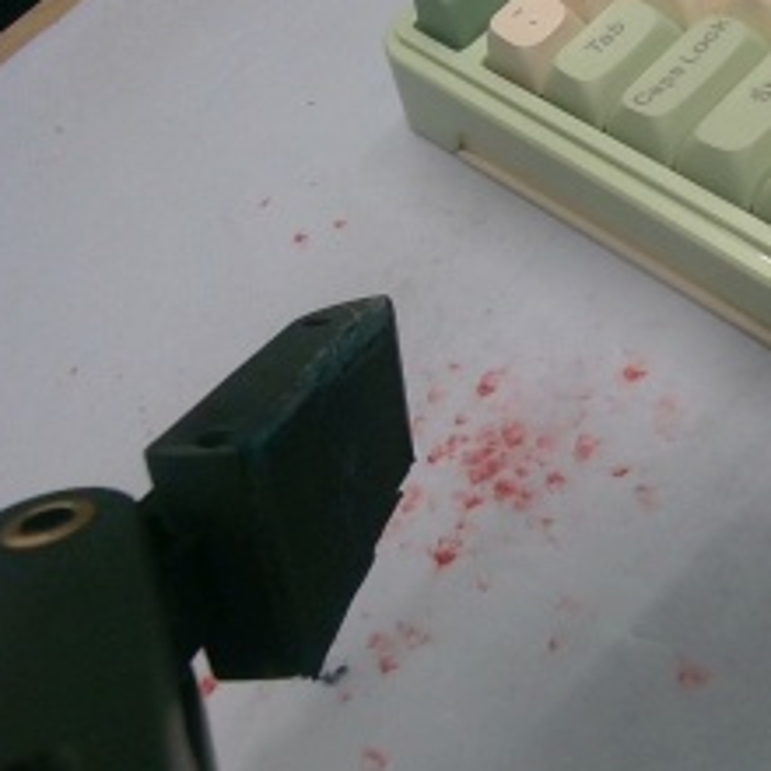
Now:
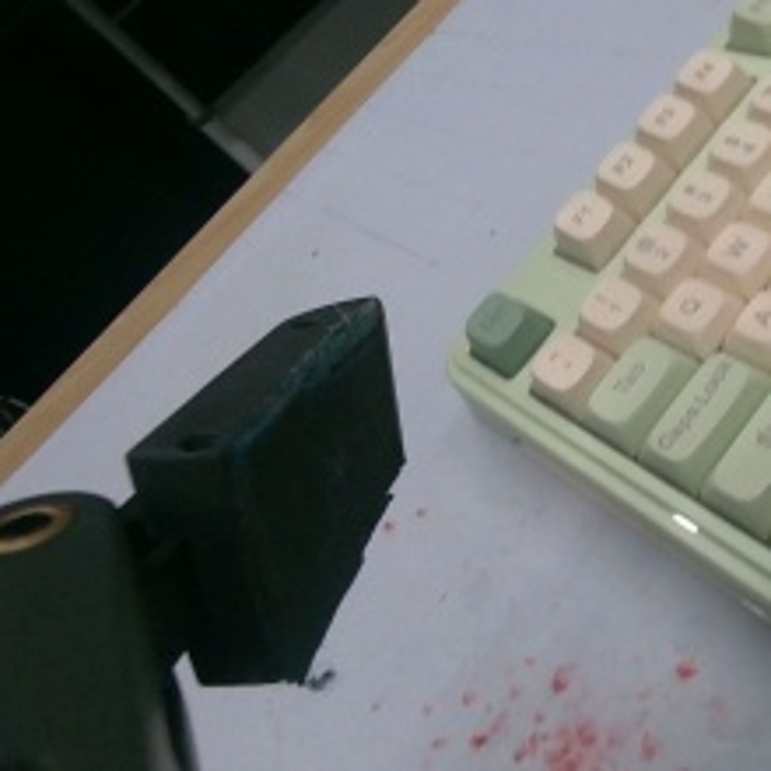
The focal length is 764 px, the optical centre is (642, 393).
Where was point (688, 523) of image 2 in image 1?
[658, 191]
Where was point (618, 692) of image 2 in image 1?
[554, 393]
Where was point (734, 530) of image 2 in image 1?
[711, 197]
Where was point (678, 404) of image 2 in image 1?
[660, 63]
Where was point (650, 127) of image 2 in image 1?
out of view
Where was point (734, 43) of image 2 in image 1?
out of view
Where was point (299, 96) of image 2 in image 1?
out of view
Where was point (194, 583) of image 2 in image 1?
on the gripper
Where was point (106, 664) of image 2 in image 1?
on the gripper
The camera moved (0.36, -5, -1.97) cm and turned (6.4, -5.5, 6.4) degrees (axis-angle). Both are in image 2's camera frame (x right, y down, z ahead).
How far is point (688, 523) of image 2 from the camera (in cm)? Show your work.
Match in image 1: (658, 191)
Lens distortion: small
With the camera's turn undone = (658, 191) rotated by (-6.4, 5.5, -6.4) degrees = (713, 275)
Disparity in y = 275 − 523 = -248 px
Pixels from centre = 275 − 393 = -118 px
Depth = (focal length × move down − pixels from centre × move ahead) / disparity = (764 × (-5) − (-118) × (-1.97)) / (-248) = (-3820 − 232.46) / (-248) = -4052.46 / (-248) = 16.3 cm
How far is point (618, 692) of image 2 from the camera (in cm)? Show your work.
Match in image 1: (554, 393)
Lens distortion: small
With the camera's turn undone = (554, 393) rotated by (-6.4, 5.5, -6.4) degrees = (633, 484)
Disparity in y = 484 − 692 = -208 px
Pixels from centre = 484 − 393 = 91 px
Depth = (focal length × move down − pixels from centre × move ahead) / disparity = (764 × (-5) − 91 × (-1.97)) / (-208) = (-3820 − (-179.27)) / (-208) = -3640.73 / (-208) = 17.5 cm
